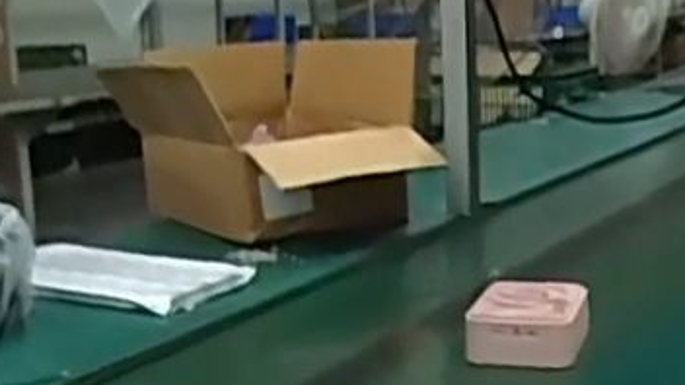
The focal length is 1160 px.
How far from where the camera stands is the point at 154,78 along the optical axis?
5.221 feet

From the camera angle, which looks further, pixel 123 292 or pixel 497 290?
pixel 123 292

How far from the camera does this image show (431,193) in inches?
61.27

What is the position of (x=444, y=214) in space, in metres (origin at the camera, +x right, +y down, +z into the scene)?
(0.142, 0.031, 1.601)

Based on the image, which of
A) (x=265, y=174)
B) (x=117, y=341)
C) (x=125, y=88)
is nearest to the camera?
(x=117, y=341)

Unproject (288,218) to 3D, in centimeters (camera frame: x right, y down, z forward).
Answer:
(-6.9, 3.4, 149.0)

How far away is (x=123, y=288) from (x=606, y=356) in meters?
0.538

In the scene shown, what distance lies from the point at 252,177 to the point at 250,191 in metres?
0.020

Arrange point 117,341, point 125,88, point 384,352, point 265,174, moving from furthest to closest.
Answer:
1. point 125,88
2. point 265,174
3. point 117,341
4. point 384,352

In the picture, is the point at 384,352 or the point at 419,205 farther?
the point at 419,205

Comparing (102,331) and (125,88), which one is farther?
(125,88)

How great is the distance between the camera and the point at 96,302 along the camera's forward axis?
125.1 cm

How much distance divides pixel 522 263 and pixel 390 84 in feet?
1.115

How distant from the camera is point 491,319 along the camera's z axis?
1024mm

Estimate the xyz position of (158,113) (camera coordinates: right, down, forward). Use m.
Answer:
(-0.258, -0.111, 1.634)

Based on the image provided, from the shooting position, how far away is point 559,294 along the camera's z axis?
1.048 metres

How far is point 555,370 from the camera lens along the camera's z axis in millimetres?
1006

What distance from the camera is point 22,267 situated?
1.162m

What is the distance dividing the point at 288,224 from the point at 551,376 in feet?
1.912

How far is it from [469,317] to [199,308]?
0.337m

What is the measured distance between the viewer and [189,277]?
1314 millimetres

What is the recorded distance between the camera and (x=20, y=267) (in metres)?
1.158

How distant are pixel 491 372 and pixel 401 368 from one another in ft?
0.260
